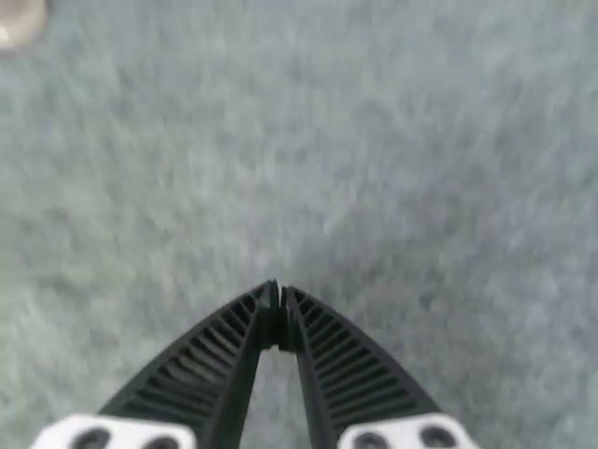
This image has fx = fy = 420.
How far does the spot at pixel (108, 70) lie from the point of view of this shot? -> 20.3 cm
How much distance separates the camera from the spot at pixel (59, 147)? -> 18.9 cm
please estimate depth for the spot at pixel (189, 361) -> 9.4 cm
which of the spot at pixel (127, 135) and the spot at pixel (192, 409) does the camera see from farther away -> The spot at pixel (127, 135)
I'd like the distance from the camera to the spot at pixel (221, 237). -> 17.7 cm
Depth estimate for the spot at pixel (417, 111), please. -> 19.5 cm
In the actual world, the spot at pixel (417, 111) is how far from the spot at pixel (221, 237)? -> 10.6 cm
